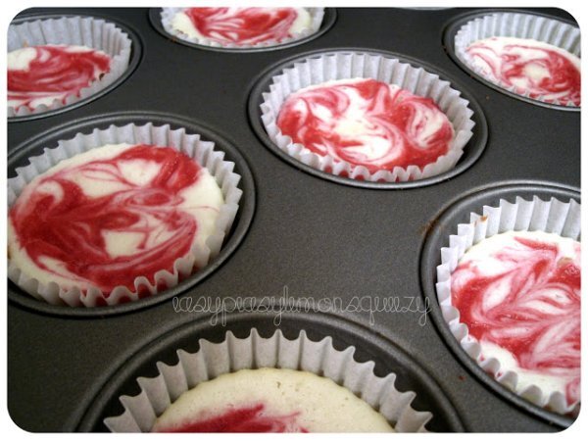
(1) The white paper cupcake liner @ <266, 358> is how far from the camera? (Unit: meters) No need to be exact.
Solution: It's 0.18 m away.
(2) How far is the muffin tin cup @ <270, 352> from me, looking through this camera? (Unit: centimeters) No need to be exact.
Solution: About 18 cm from the camera.
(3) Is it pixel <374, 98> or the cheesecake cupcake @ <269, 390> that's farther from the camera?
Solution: Pixel <374, 98> is the farther one.
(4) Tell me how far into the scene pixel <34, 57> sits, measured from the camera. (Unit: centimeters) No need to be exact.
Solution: Its depth is about 26 cm.
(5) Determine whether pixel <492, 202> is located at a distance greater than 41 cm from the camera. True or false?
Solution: False
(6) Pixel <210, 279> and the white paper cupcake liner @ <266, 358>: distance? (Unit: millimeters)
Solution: They're about 21 mm apart.
